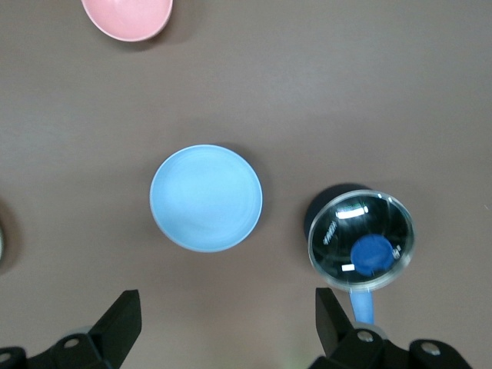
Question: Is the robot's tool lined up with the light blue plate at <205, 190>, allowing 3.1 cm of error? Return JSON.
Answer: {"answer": false}

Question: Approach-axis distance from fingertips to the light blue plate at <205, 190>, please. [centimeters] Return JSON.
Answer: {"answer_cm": 38.7}

